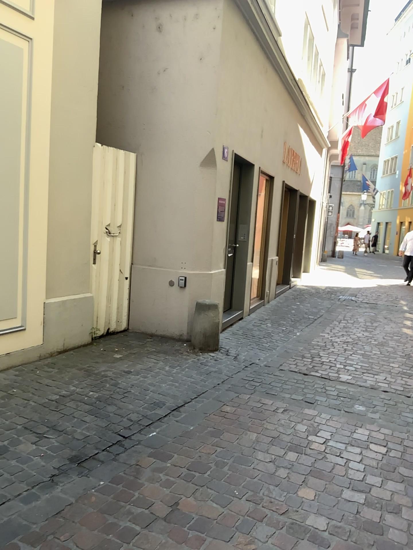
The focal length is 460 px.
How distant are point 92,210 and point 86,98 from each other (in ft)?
3.71

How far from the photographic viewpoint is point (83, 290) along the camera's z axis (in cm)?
491

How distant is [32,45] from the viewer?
12.9 ft

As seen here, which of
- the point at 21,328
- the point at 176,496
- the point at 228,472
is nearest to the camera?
the point at 176,496

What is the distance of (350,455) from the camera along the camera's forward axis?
2939 millimetres

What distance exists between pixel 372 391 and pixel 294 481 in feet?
6.22

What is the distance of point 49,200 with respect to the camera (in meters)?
4.34

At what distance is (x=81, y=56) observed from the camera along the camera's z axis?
4.53 m

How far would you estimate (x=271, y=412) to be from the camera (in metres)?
3.56

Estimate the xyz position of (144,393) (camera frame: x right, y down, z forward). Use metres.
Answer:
(-0.52, 0.98, 3.78)

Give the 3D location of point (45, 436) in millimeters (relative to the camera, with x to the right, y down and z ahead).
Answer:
(-1030, 1035, 2926)

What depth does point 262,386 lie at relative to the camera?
4152mm

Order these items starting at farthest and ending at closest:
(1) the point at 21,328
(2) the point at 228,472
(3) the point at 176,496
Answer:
(1) the point at 21,328 > (2) the point at 228,472 > (3) the point at 176,496

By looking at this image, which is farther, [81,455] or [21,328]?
[21,328]

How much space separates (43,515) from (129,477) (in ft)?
1.63

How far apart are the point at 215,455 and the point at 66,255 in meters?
2.67

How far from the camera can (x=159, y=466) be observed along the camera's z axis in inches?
104

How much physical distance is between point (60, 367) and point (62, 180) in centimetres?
178

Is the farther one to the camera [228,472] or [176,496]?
[228,472]

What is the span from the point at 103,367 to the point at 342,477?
2.40m

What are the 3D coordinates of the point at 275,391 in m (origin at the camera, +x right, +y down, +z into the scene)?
(0.60, 1.04, 4.05)

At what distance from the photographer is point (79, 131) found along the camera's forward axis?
15.1 ft
